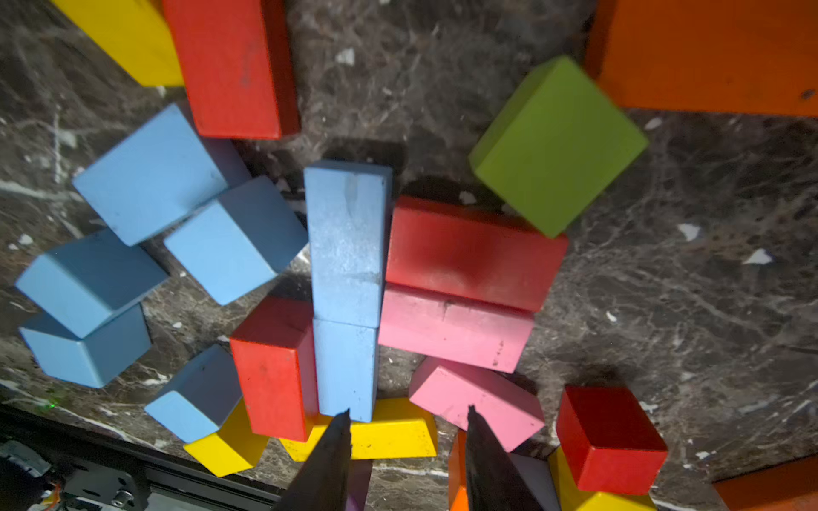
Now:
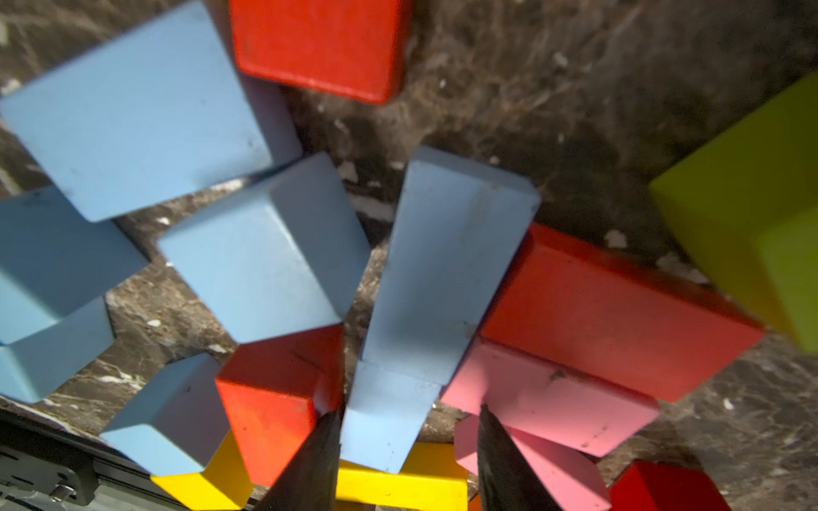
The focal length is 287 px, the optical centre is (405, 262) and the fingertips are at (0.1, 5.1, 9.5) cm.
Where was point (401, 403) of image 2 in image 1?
[351, 350]
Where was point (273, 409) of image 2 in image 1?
[269, 359]
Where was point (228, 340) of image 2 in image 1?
[230, 330]
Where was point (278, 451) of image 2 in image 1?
[274, 397]
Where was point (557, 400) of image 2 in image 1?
[457, 325]
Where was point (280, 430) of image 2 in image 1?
[275, 378]
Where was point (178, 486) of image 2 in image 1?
[202, 450]
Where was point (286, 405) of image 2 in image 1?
[279, 354]
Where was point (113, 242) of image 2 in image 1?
[143, 261]
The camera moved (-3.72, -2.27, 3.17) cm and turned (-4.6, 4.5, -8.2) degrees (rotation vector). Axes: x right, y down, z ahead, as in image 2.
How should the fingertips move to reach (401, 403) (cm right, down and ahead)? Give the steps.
Match in image 1: (351, 350)
Lens distortion: small
With the camera's turn undone = (351, 350) rotated by (4.6, -4.5, 8.2) degrees = (318, 317)
Shift in y = 317 − 403 = -86 px
Pixels from centre = 317 − 262 = 55 px
Depth = (focal length × move down − pixels from centre × move ahead) / shift = (287 × (-2.27) − 55 × 3.17) / (-86) = (-651.49 − 174.35) / (-86) = -825.84 / (-86) = 9.6 cm
Right of the camera ≈ -0.1 cm
Down from the camera ≈ 4.4 cm
Offset = (right, down, depth) − fingertips = (-0.1, 4.4, 9.6) − (0.1, 5.1, 9.5) = (-0.2, -0.7, 0.1) cm
Between the fingers? yes
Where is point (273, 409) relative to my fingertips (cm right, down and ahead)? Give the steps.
Match in image 1: (269, 359)
Lens distortion: small
With the camera's turn undone = (269, 359) rotated by (4.6, -4.5, 8.2) degrees = (232, 315)
Shift in y = 315 − 409 = -94 px
Pixels from centre = 315 − 262 = 53 px
Depth = (focal length × move down − pixels from centre × move ahead) / shift = (287 × (-2.27) − 53 × 3.17) / (-94) = (-651.49 − 168.01) / (-94) = -819.5 / (-94) = 8.7 cm
Right of the camera ≈ -4.0 cm
Down from the camera ≈ 4.2 cm
Offset = (right, down, depth) − fingertips = (-4.0, 4.2, 8.7) − (0.1, 5.1, 9.5) = (-4.1, -0.9, -0.8) cm
Between the fingers? maybe
